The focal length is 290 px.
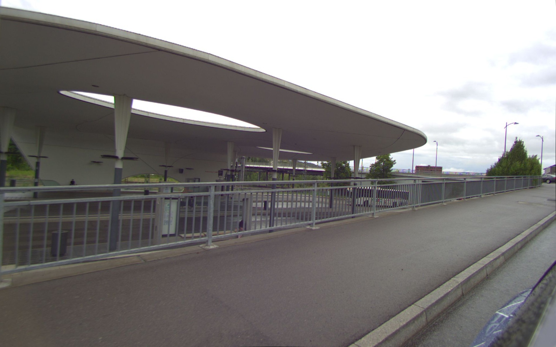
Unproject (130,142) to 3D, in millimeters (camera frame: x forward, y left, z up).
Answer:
(39432, 19776, 3627)

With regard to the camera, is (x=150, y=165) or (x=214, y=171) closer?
(x=150, y=165)

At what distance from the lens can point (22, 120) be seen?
23.7 metres

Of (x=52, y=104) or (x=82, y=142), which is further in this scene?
(x=82, y=142)

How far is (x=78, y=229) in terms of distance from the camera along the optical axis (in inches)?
657

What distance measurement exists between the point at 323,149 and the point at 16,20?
30031 mm

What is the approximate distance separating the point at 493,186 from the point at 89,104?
24.2 metres

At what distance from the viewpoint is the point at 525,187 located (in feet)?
68.0

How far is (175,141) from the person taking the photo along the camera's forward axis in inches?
1287

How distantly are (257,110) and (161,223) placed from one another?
7.14 m

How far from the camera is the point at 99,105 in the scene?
61.4 feet

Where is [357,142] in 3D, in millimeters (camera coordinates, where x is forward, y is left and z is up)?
(23893, -6919, 2184)

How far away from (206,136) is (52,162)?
23.4 metres

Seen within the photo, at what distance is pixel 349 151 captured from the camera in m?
31.7

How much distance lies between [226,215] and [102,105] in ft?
41.3

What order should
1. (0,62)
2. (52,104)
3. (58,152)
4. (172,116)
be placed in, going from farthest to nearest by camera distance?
(58,152) > (172,116) > (52,104) > (0,62)

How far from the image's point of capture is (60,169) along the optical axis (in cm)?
3654

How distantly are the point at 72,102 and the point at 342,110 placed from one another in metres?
16.3

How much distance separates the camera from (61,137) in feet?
117

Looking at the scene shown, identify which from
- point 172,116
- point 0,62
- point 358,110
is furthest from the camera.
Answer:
point 172,116

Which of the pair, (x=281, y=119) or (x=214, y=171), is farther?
(x=214, y=171)

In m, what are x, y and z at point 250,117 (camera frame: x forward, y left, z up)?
(16.22, 1.33, 2.86)

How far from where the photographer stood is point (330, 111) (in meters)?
15.6
